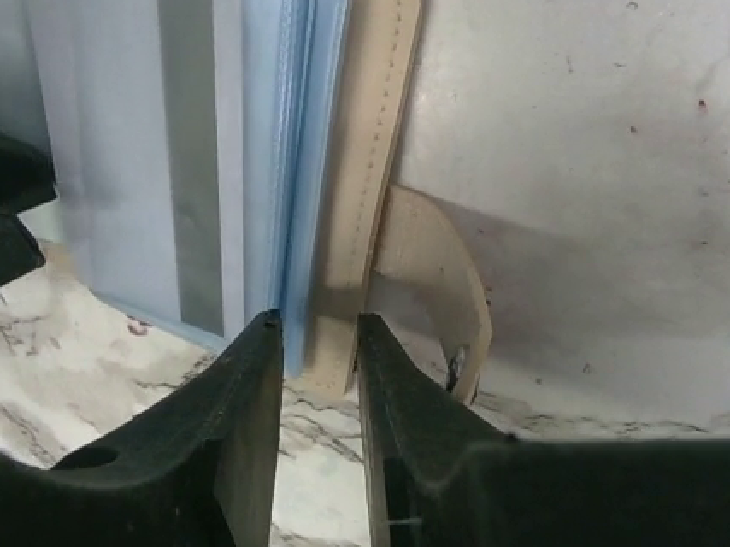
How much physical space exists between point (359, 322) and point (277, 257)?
2.5 cm

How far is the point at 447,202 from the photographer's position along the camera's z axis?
5.33 inches

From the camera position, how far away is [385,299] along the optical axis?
15.2 cm

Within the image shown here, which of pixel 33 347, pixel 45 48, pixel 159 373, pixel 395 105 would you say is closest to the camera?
pixel 395 105

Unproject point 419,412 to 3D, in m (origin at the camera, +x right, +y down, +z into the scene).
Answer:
(0.007, 0.018, 0.089)

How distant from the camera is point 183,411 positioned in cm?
9.1

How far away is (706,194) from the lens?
4.49 inches

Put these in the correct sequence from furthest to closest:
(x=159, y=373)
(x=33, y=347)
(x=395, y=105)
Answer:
(x=33, y=347), (x=159, y=373), (x=395, y=105)

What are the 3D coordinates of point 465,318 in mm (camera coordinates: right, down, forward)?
(21, 9, 139)

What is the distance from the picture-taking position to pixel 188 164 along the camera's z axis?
144 millimetres

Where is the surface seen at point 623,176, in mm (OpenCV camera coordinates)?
(45, -17, 118)

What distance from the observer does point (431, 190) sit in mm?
136

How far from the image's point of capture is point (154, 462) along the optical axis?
7.2 centimetres

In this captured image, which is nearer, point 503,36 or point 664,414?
point 503,36

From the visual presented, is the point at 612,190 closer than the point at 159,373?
Yes

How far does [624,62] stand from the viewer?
0.109 metres

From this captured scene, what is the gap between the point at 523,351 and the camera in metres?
0.146

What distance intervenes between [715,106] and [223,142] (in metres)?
0.091

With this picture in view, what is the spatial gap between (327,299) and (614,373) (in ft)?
0.208

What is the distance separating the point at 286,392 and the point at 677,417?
0.318 feet

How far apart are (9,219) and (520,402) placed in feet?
0.391

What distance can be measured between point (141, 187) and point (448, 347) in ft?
0.260

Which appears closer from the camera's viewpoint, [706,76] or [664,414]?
[706,76]
